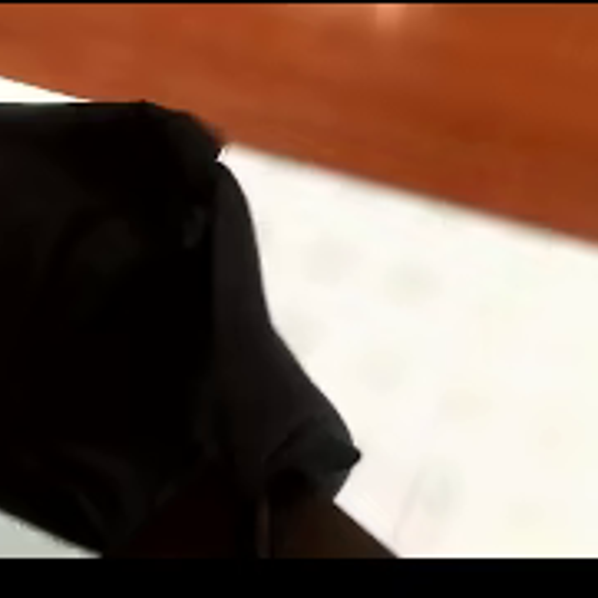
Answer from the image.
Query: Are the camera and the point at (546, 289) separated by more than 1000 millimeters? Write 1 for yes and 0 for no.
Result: 0
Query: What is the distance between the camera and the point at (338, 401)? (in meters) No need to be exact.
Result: approx. 0.63 meters
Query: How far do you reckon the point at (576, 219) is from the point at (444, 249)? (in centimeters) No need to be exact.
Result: approx. 11 centimeters
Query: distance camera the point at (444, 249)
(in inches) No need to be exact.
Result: approx. 26 inches
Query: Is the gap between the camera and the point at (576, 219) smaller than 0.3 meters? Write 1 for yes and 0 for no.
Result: 0
